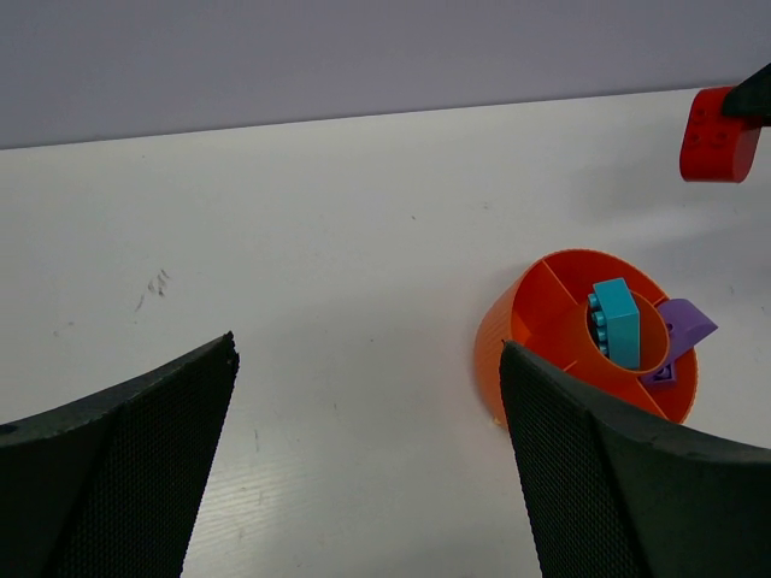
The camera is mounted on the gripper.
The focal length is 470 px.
(1) Is the teal block at column 611, row 301 narrower than 4 cm or not?
a: No
b: Yes
Solution: b
(2) In camera-relative terms, what left/right, up/down and forward/back movement carries the purple block at column 689, row 325 to the position of the teal block at column 611, row 301?
a: 7.1 cm right / 1.7 cm up / 3.2 cm back
b: 7.1 cm left / 1.7 cm up / 3.2 cm back
Solution: b
